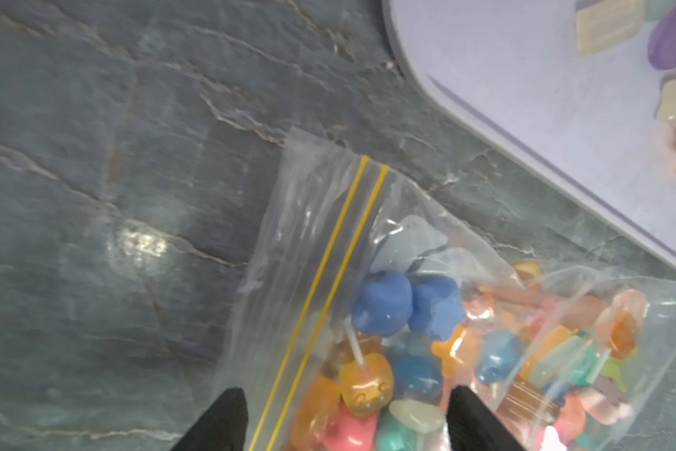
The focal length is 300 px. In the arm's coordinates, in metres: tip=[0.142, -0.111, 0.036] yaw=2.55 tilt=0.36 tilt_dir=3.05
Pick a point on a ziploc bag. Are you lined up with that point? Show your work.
Ziploc bag: at (350, 425)
Where the gripper would land: (318, 351)
Error right in the image ≈ 0.008 m
Error up in the image ≈ -0.021 m
Image right, in the arm's axes = (cos(yaw), sin(yaw)) = (cos(2.55), sin(2.55)) = (-0.830, 0.558)
Image up, in the arm's axes = (-sin(yaw), cos(yaw)) = (-0.558, -0.830)
Move = error right × image right + error up × image up = 0.008 × (-0.830, 0.558) + (-0.021) × (-0.558, -0.830) = (0.005, 0.022) m
Goal = tip + move = (0.142, -0.111) + (0.005, 0.022) = (0.147, -0.089) m
Length of the move = √(0.005² + 0.022²) = 0.023 m
Lined up (within 0.02 m)? 0.023 ≥ 0.02, so no
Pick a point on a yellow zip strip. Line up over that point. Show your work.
Yellow zip strip: at (365, 159)
Where the gripper would land: (318, 351)
Error right in the image ≈ 0.018 m
Error up in the image ≈ 0.069 m
Image right, in the arm's axes = (cos(yaw), sin(yaw)) = (cos(2.55), sin(2.55)) = (-0.830, 0.558)
Image up, in the arm's axes = (-sin(yaw), cos(yaw)) = (-0.558, -0.830)
Move = error right × image right + error up × image up = 0.018 × (-0.830, 0.558) + 0.069 × (-0.558, -0.830) = (-0.053, -0.047) m
Goal = tip + move = (0.142, -0.111) + (-0.053, -0.047) = (0.089, -0.158) m
Length of the move = √((-0.053)² + (-0.047)²) = 0.071 m
Already lined up (within 0.02 m)? 0.071 ≥ 0.02, so no
